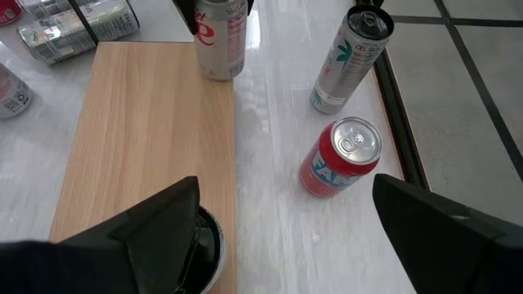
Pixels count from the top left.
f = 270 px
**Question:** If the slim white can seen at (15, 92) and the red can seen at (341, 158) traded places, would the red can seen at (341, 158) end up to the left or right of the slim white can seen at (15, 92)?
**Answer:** Left

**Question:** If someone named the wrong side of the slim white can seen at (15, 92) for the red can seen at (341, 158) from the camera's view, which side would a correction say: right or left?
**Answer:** Right

